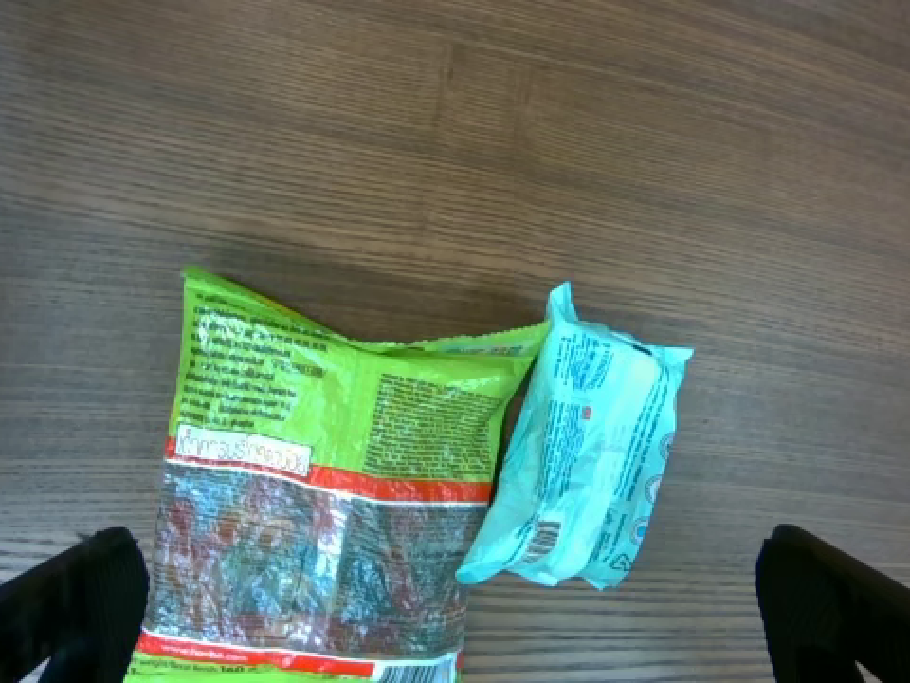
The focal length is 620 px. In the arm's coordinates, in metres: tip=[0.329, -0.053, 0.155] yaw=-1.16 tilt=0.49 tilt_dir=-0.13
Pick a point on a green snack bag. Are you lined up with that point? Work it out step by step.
Green snack bag: at (332, 437)
Going straight down, the gripper lands at: (353, 420)
Gap right in the image ≈ -0.007 m
Gap up in the image ≈ -0.007 m
Image right, in the arm's axes = (cos(yaw), sin(yaw)) = (cos(-1.16), sin(-1.16)) = (0.399, -0.917)
Image up, in the arm's axes = (-sin(yaw), cos(yaw)) = (0.917, 0.399)
Move = gap right · image right + gap up · image up = -0.007 · (0.399, -0.917) + (-0.007) · (0.917, 0.399) = (-0.009, 0.004) m
New position = tip + move = (0.329, -0.053) + (-0.009, 0.004) = (0.320, -0.049) m
Length of the move = √((-0.009)² + 0.004²) = 0.010 m
Lined up (within 0.02 m)? 0.010 < 0.02, so yes
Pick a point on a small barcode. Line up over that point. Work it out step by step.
Small barcode: at (543, 539)
Going straight down, the gripper lands at: (353, 420)
Gap right in the image ≈ 0.074 m
Gap up in the image ≈ -0.050 m
Image right, in the arm's axes = (cos(yaw), sin(yaw)) = (cos(-1.16), sin(-1.16)) = (0.399, -0.917)
Image up, in the arm's axes = (-sin(yaw), cos(yaw)) = (0.917, 0.399)
Move = gap right · image right + gap up · image up = 0.074 · (0.399, -0.917) + (-0.050) · (0.917, 0.399) = (-0.016, -0.088) m
New position = tip + move = (0.329, -0.053) + (-0.016, -0.088) = (0.313, -0.141) m
Length of the move = √((-0.016)² + (-0.088)²) = 0.089 m
Lined up already (within 0.02 m)? 0.089 ≥ 0.02, so no
